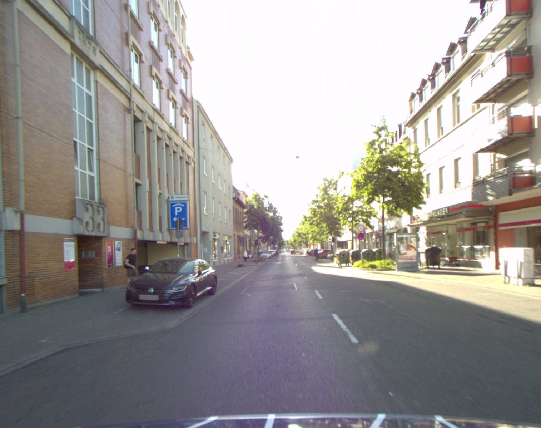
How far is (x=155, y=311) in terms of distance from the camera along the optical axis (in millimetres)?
9345

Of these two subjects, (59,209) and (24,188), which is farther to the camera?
(59,209)

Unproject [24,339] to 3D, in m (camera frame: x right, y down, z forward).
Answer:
(-4.99, 2.56, 6.38)

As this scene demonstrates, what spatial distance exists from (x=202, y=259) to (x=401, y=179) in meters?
16.1

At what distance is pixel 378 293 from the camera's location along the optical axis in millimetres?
12528

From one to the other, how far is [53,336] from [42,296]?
9.55 ft

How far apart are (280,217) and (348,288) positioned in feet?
190

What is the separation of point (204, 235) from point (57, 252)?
63.9ft

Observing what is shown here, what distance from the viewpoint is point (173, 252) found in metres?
24.3

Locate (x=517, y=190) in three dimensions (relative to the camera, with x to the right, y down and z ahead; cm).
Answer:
(1162, -103, 1545)

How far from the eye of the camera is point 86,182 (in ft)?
38.9

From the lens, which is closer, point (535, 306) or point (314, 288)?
point (535, 306)

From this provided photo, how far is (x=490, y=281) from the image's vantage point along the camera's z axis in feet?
49.5

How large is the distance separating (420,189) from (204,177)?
17.0 meters

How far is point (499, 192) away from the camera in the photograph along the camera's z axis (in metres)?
16.3

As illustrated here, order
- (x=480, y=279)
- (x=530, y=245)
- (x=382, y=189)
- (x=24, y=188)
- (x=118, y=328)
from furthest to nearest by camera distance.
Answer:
1. (x=382, y=189)
2. (x=530, y=245)
3. (x=480, y=279)
4. (x=24, y=188)
5. (x=118, y=328)

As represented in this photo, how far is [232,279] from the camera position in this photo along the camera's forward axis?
63.6ft

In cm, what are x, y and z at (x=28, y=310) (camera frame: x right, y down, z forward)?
(-642, 256, 841)

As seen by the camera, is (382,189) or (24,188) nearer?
(24,188)

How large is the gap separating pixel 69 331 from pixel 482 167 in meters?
22.9

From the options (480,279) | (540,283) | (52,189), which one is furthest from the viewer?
(480,279)

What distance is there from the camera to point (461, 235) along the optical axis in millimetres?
22337

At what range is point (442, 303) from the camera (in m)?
9.81
